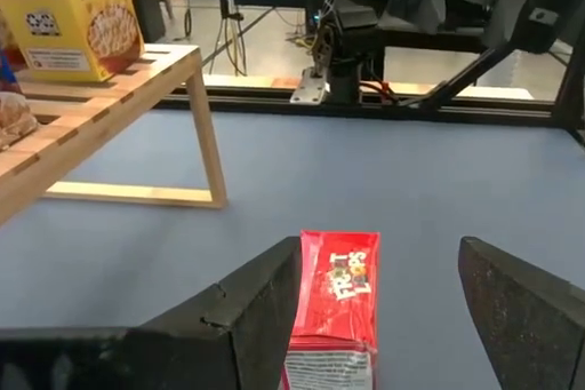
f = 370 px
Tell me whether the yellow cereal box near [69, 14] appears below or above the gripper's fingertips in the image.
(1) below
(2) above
2

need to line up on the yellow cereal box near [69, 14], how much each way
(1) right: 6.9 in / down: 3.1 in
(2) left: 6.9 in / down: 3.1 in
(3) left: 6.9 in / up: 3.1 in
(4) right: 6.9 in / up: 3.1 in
3

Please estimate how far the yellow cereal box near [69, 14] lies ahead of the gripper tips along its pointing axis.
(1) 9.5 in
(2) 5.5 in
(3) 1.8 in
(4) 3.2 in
2

